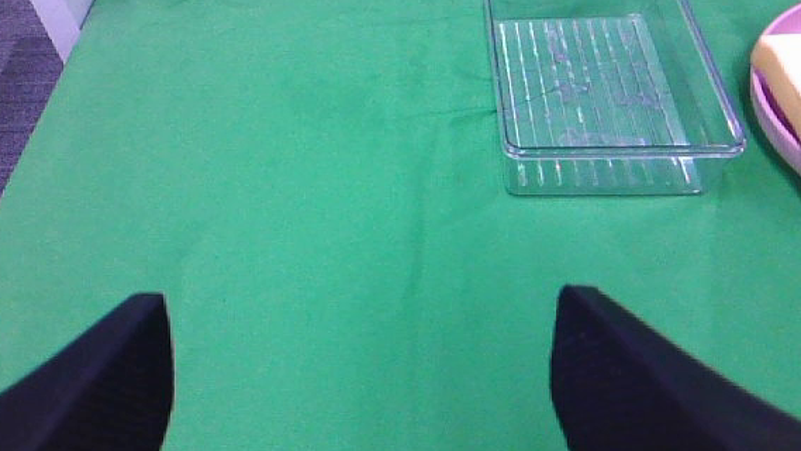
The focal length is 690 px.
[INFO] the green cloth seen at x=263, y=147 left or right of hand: Left
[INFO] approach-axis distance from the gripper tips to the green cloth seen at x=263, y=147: 34.9 cm
